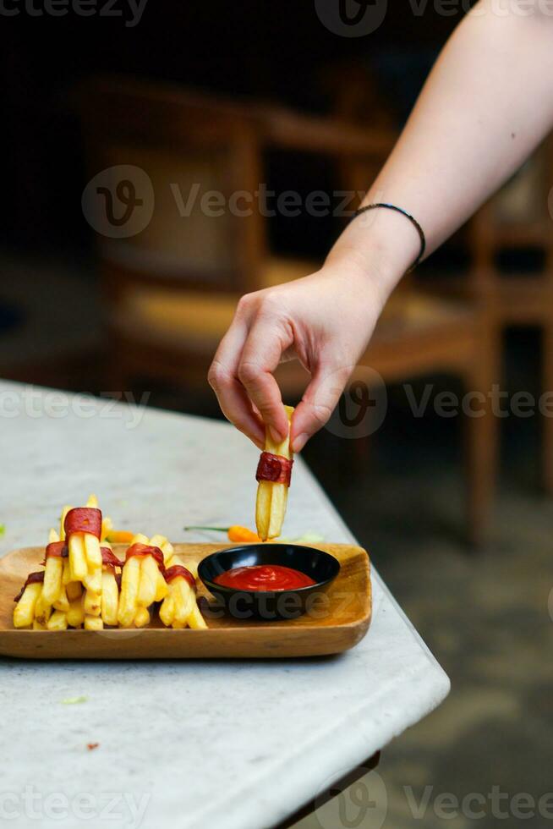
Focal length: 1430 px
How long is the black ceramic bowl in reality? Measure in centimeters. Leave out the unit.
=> 9.0
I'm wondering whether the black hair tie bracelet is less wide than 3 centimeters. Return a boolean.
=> false
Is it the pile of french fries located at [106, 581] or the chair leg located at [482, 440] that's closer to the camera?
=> pile of french fries
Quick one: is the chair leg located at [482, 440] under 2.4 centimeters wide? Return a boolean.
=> false
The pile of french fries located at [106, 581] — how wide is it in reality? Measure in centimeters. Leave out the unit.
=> 10.6
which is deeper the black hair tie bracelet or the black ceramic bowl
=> black hair tie bracelet
